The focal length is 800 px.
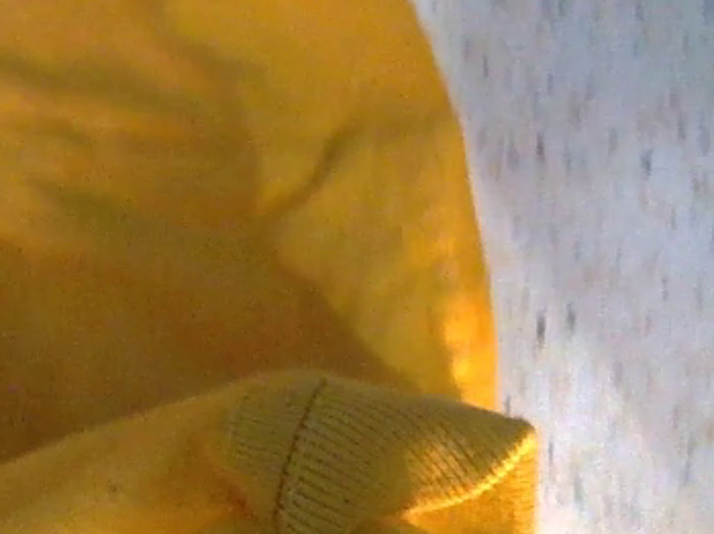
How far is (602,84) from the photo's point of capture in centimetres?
17.1

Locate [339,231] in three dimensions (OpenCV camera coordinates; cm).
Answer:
(-0.4, -0.7, 16.2)

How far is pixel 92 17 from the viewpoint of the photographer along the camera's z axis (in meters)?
0.159

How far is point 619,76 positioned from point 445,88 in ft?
0.124

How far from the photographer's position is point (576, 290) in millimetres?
171

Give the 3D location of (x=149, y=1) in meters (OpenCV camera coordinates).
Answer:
(-0.042, -0.054, 0.159)

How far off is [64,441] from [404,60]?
0.102 m

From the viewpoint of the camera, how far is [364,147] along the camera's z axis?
0.539ft

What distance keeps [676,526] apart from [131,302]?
12.5cm

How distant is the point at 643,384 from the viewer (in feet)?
0.570

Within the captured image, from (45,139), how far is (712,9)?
144mm

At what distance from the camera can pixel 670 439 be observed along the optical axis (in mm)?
175

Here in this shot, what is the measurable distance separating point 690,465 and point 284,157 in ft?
0.357

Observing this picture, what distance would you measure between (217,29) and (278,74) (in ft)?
0.051

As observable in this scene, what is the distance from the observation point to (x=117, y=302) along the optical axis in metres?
0.162

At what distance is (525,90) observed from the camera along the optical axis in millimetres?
168

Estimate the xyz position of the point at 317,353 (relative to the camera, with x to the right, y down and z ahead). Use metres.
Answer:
(-0.008, 0.017, 0.157)

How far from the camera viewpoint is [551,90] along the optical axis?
0.169 m
